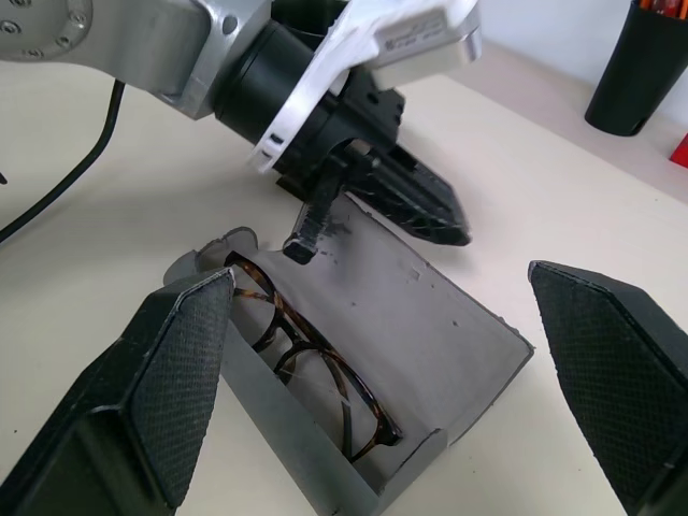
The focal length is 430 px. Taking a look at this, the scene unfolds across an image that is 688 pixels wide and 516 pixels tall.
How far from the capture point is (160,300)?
74mm

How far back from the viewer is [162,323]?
68mm

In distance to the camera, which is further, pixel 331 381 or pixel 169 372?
pixel 331 381

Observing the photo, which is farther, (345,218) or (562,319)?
(345,218)

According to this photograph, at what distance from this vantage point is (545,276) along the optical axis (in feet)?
0.310

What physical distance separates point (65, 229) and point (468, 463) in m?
0.259

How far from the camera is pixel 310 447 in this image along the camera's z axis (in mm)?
150

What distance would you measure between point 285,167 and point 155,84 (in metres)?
0.063

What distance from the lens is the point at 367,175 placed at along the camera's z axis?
200 mm

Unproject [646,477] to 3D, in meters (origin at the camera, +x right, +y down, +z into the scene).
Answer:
(0.045, 0.033, 0.063)

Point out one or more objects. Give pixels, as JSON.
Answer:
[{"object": "glasses", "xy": [313, 360]}, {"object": "open case", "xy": [430, 334]}]

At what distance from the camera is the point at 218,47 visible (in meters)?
0.168

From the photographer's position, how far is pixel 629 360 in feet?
0.218

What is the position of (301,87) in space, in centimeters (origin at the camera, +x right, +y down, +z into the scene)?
(-1.5, -6.5, 16.1)

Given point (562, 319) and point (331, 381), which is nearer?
point (562, 319)

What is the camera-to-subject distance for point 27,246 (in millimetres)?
245

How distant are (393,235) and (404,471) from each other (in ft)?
0.399

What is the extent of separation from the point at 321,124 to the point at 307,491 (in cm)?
14.7
